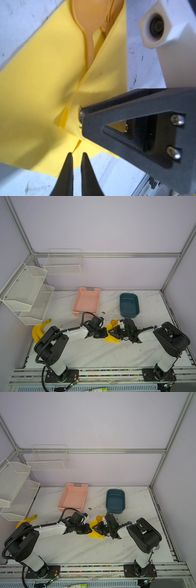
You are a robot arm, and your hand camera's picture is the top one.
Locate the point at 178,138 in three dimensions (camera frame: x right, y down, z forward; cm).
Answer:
(5.4, 2.6, 8.7)

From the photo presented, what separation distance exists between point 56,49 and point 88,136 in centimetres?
7.3

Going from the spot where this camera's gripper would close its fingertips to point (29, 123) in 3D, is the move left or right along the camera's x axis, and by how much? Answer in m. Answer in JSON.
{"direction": "left", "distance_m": 0.039}

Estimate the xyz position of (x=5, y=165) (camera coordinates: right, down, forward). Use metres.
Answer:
(-0.073, 0.051, 0.076)

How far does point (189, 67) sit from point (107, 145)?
94 millimetres

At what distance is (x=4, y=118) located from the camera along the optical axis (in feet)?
0.228

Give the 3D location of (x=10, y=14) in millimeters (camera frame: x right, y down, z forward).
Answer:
(-58, -52, 63)

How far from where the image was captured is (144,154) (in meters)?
0.091

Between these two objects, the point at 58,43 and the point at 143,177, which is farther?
the point at 143,177

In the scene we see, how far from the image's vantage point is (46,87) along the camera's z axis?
0.088m

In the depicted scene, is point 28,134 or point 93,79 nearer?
point 28,134

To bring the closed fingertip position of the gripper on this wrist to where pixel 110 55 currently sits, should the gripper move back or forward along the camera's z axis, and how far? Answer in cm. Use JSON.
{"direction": "forward", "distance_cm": 2.8}

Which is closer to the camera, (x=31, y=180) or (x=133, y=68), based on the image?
(x=31, y=180)

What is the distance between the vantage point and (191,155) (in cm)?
8.3

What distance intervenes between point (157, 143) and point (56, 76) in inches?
3.84

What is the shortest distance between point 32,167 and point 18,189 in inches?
0.81

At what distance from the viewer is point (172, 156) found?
0.289ft

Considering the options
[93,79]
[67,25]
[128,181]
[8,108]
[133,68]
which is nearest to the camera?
[8,108]

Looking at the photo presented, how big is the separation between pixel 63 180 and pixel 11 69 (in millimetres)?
76

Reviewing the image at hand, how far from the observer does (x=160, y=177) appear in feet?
0.282

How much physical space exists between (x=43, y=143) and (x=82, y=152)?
0.053 m

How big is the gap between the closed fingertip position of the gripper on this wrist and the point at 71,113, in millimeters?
39

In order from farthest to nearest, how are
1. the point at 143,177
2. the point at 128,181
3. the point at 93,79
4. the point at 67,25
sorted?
the point at 143,177 > the point at 128,181 > the point at 93,79 > the point at 67,25

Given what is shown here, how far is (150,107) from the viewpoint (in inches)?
3.37

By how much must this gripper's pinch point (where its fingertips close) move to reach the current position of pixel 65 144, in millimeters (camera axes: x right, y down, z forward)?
(-17, -4, 20)

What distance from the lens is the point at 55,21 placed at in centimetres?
8.5

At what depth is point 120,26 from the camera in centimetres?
12.4
